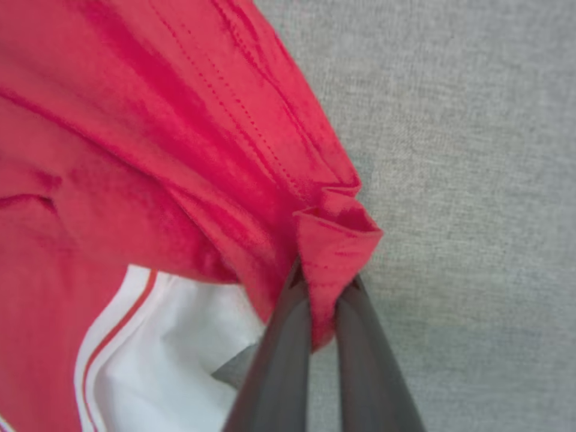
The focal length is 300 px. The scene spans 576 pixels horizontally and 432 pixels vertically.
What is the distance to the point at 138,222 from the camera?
4.31 inches

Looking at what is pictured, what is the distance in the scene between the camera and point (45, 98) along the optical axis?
105mm

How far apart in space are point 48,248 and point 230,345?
82 millimetres

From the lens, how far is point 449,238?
10.0 cm

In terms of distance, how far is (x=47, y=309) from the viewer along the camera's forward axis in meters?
0.126

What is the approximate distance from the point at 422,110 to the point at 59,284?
0.153 meters

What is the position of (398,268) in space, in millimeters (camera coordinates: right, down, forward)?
(41, 19, 105)

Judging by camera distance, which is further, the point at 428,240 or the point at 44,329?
the point at 44,329

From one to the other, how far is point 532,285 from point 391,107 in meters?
0.084

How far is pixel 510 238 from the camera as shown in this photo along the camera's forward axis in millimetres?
98

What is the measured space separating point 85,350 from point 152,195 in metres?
0.072

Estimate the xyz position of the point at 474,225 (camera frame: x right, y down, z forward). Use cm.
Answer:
(6.7, 0.4, 9.9)

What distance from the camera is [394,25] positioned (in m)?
0.092

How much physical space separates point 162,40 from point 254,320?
0.334 feet

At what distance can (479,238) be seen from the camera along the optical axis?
0.099 metres

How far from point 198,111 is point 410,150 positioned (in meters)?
0.073

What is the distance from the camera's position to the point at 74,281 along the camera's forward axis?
121mm

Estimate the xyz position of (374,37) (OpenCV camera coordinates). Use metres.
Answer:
(0.028, -0.059, 0.093)

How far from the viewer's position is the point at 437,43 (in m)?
0.091
